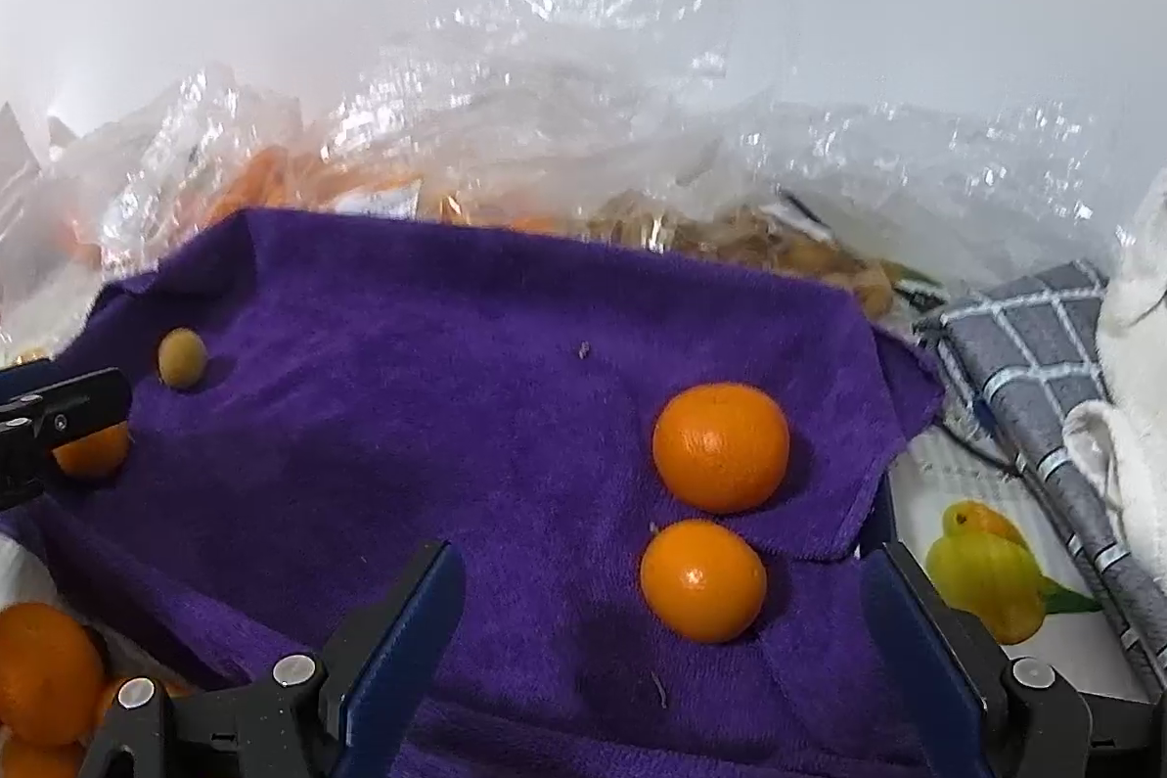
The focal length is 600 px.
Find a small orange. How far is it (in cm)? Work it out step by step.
Pixel: (703, 581)
Opposite edges: (662, 622), (743, 540)
Apparent size = sqrt((743 - 662)^2 + (622 - 540)^2) = 115 px
Physical size: about 2.9 cm
Depth = focal length * physical size / apparent size = 600 * 2.9 / 115 = 15.1 cm
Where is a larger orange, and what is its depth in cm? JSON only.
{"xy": [721, 447], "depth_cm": 17.3}
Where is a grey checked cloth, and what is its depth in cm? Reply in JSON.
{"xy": [1044, 359], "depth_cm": 22.5}
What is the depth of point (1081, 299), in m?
0.248
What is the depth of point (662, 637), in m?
0.153
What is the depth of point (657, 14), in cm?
25.7
